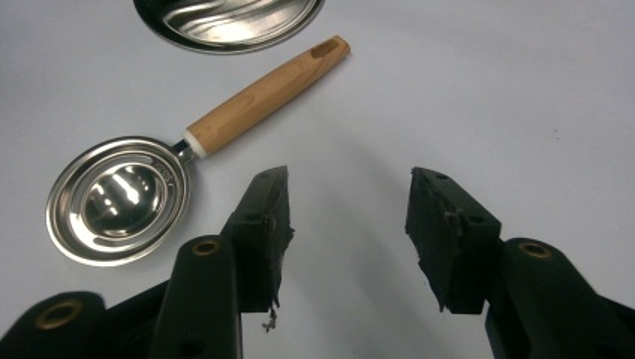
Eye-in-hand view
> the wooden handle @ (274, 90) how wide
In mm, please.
21
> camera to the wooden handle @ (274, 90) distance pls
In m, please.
0.196
